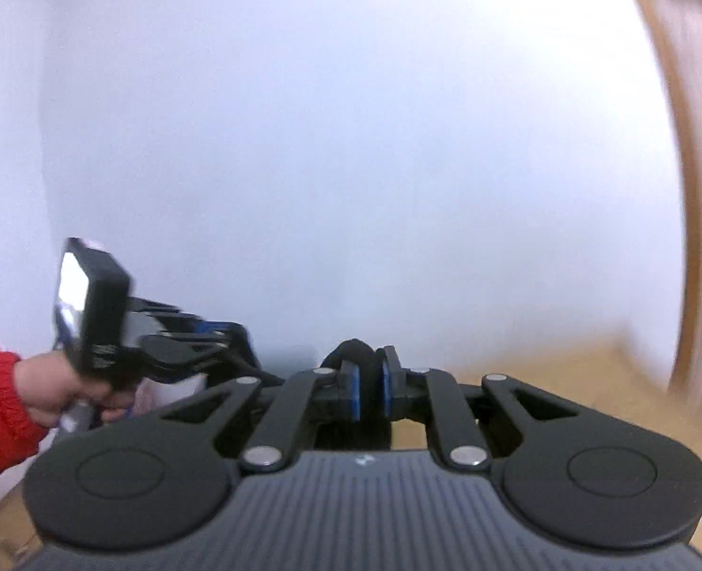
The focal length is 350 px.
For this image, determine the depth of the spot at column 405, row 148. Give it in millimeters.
648 millimeters
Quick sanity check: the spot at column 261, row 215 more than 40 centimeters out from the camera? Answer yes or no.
Yes
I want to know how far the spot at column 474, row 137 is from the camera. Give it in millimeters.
612 millimeters
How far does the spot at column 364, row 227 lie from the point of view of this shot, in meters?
0.70 meters
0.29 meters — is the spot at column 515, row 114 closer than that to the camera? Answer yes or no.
No
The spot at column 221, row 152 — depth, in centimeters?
72 centimeters
